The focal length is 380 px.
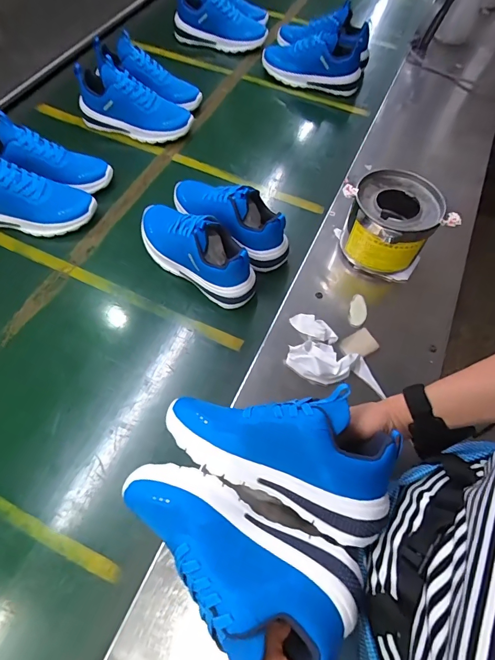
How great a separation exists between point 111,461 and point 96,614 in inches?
6.70

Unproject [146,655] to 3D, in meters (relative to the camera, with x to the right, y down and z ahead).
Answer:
(-0.109, 0.348, 0.409)

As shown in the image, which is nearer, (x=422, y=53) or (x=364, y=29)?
(x=364, y=29)

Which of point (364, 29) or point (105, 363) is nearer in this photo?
point (105, 363)

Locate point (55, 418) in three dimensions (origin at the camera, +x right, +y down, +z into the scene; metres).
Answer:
(-0.276, 0.127, 0.550)

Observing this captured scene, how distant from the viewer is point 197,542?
350mm

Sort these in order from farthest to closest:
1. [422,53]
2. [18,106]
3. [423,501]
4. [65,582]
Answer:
[422,53], [18,106], [65,582], [423,501]

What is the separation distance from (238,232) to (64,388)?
36.8 centimetres

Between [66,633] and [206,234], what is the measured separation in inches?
20.86

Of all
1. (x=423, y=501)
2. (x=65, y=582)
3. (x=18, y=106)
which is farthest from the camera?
(x=18, y=106)

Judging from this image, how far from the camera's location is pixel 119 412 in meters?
0.558

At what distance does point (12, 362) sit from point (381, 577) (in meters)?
0.561

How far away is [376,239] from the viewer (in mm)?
598

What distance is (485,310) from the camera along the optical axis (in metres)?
1.600

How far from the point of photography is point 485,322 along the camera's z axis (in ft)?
5.162

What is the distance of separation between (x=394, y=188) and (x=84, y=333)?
0.561 meters

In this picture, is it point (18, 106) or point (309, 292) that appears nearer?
point (309, 292)

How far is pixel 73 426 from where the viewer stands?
546 mm

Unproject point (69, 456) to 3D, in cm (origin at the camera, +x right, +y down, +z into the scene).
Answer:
(-24.6, 17.4, 52.8)

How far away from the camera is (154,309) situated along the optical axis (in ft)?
2.108

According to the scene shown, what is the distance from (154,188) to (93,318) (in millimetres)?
315

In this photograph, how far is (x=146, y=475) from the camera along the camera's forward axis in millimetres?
389

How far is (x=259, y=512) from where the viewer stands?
396 millimetres
